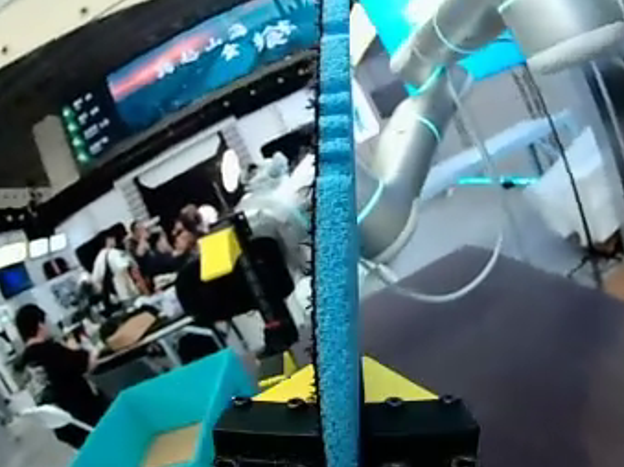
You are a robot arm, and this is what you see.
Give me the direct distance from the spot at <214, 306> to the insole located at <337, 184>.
about 31.8cm
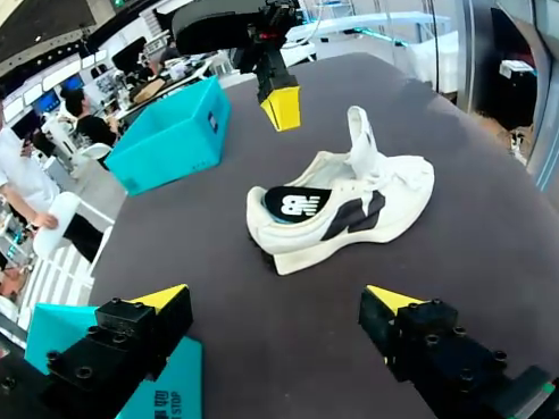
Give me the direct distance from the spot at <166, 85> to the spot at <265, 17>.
about 225.4cm
